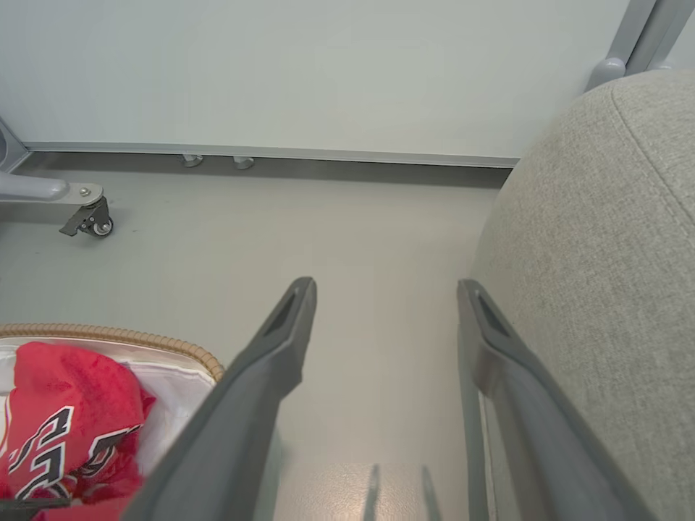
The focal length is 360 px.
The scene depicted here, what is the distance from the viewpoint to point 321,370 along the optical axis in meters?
0.43

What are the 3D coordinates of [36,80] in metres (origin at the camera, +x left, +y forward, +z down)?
(0.473, 0.548, -0.274)

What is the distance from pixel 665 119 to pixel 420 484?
36.5cm

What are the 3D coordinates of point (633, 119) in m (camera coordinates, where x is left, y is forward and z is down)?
(-0.156, 0.179, -0.077)

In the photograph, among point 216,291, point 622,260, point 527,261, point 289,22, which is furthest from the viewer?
point 216,291

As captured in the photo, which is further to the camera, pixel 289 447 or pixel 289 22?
pixel 289 22

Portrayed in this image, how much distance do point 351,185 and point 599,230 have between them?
0.50m

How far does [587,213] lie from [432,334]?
0.30m

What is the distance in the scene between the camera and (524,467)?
0.06 metres

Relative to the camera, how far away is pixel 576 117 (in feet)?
0.71

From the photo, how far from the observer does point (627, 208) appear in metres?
0.16

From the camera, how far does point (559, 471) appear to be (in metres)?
0.05

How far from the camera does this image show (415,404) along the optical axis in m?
0.40

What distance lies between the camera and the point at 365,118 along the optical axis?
0.53 meters

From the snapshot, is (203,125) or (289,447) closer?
(289,447)

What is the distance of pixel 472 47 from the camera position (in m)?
0.43

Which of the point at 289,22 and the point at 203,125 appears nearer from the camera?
the point at 289,22

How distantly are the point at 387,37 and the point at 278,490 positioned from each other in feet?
1.75

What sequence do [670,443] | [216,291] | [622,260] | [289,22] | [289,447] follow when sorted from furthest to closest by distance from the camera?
1. [216,291]
2. [289,22]
3. [289,447]
4. [622,260]
5. [670,443]

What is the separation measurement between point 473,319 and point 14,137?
2.838 ft

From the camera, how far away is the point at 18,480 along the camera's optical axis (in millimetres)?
245

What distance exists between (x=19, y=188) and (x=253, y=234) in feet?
1.17

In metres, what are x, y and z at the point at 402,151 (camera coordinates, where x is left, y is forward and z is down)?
(-0.089, 0.563, -0.174)
